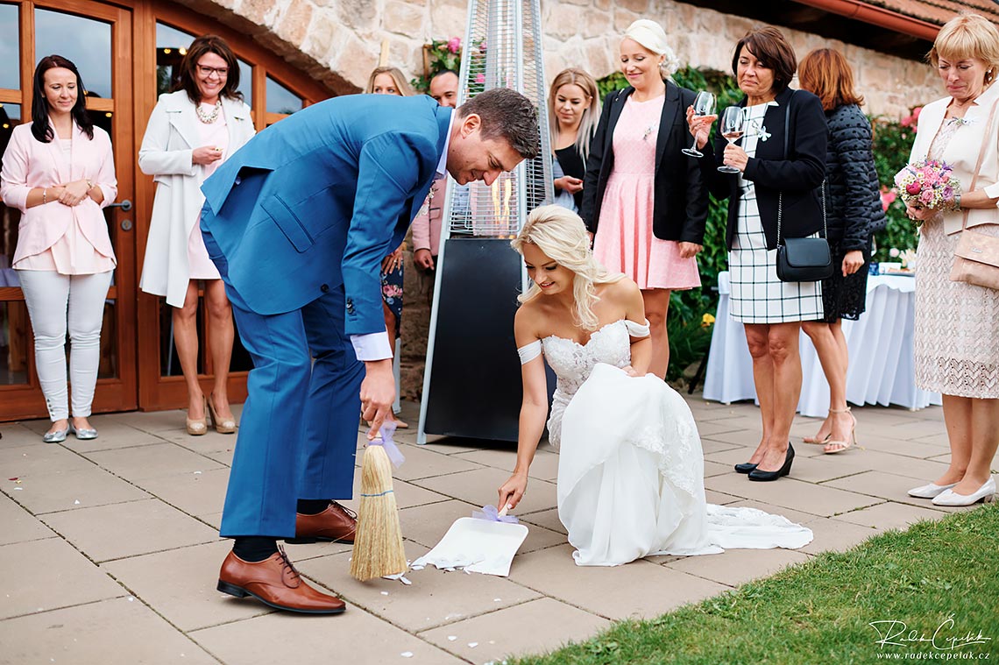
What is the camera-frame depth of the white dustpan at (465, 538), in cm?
309.4
